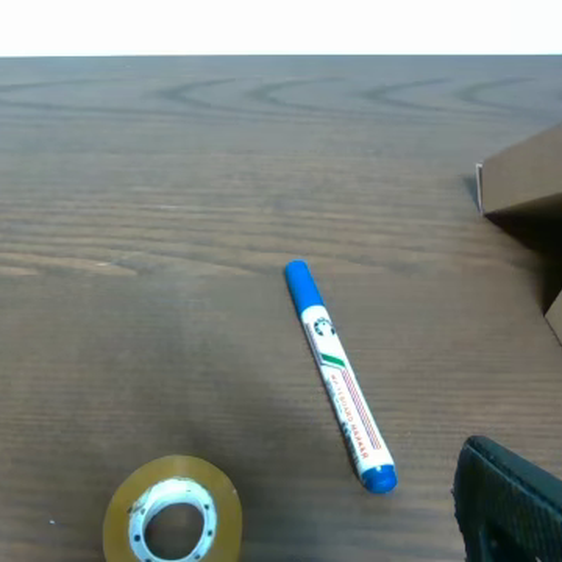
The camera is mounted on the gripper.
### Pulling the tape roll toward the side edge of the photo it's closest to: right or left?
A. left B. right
A

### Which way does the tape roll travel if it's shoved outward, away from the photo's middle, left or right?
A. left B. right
A

